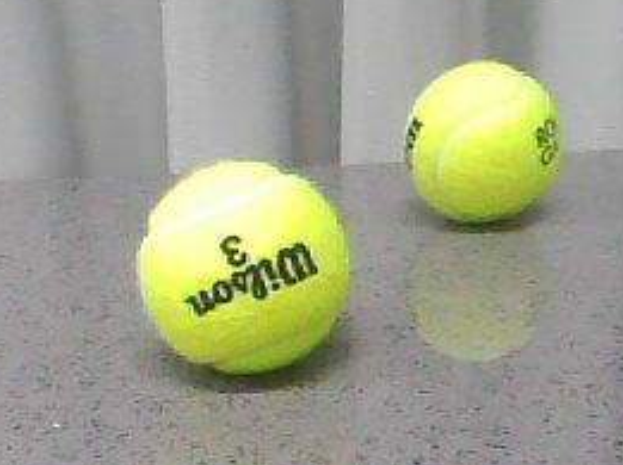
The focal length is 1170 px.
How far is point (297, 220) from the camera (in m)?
0.369
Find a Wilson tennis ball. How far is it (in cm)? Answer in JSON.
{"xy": [244, 246], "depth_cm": 36.5}
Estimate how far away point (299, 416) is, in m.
0.368
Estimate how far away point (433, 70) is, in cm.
63.7
